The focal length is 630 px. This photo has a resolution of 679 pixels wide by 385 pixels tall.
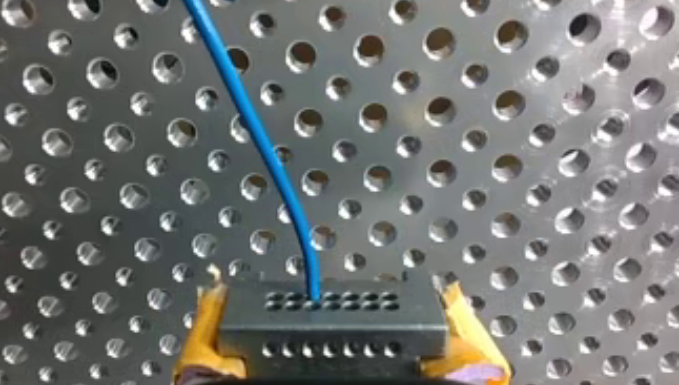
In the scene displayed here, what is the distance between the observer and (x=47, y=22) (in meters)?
0.185

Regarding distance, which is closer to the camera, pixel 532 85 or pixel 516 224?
pixel 532 85

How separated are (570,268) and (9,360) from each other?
8.22 inches

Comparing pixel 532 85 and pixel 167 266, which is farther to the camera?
pixel 167 266

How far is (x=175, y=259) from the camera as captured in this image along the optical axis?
0.216 metres

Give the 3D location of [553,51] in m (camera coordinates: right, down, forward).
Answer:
(0.062, -0.040, 0.187)

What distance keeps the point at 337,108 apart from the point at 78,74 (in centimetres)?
7.9

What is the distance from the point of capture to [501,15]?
0.183 metres

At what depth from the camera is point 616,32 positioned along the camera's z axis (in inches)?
7.26

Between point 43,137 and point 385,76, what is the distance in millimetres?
109

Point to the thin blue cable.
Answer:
[255,129]

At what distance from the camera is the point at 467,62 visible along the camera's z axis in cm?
18.8

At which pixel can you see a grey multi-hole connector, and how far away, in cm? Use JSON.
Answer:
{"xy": [333, 320], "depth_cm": 11.0}

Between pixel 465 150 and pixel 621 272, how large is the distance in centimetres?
7.2

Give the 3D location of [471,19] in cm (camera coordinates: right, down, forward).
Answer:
(3.7, -4.9, 18.3)

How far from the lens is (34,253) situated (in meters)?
0.217

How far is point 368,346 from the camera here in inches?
4.26

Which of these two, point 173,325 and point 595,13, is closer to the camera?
point 595,13

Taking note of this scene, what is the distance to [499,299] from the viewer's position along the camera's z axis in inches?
8.68
